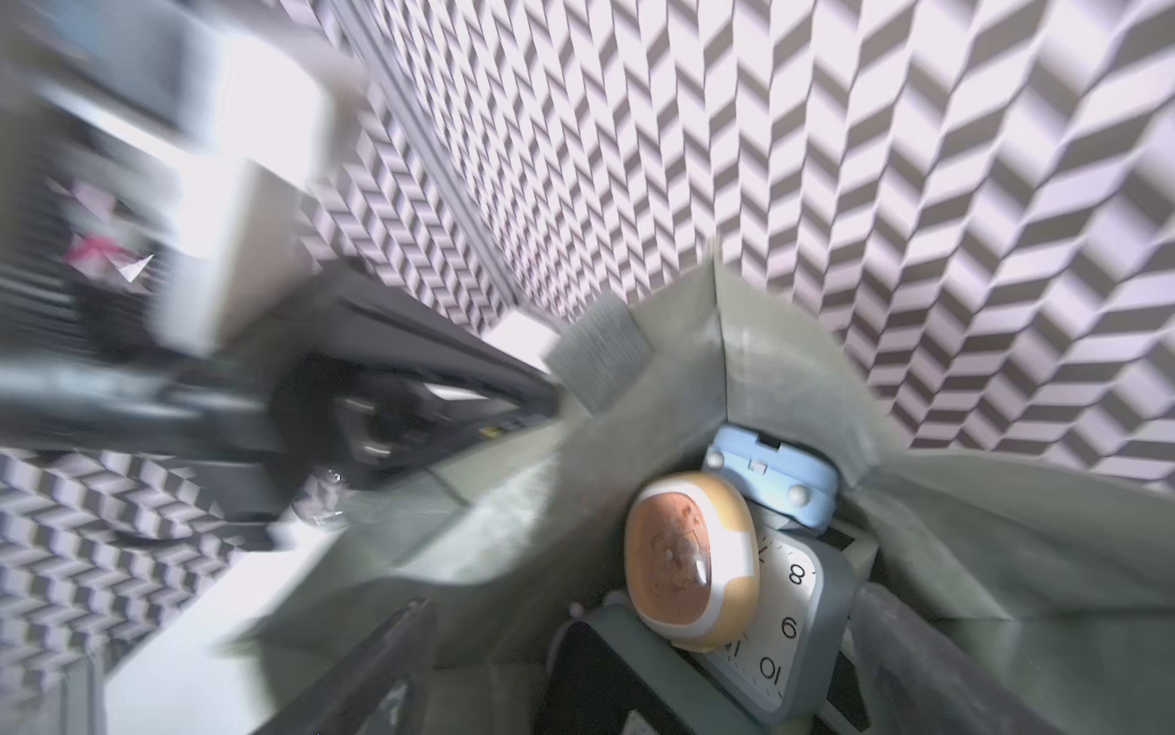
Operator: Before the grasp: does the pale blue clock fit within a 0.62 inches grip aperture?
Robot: no
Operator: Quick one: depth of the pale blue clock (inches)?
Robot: 7.7 inches
